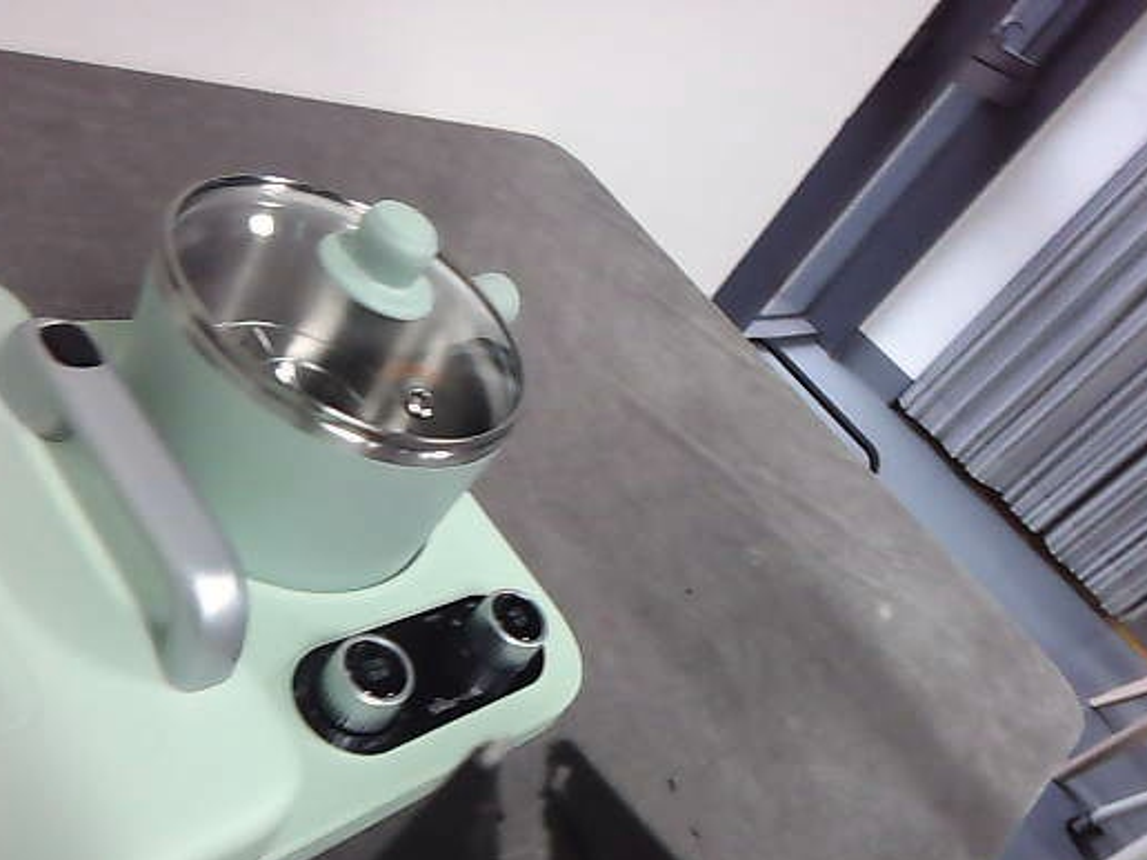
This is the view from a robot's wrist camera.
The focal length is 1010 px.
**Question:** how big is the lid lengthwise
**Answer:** roughly 15.4 cm

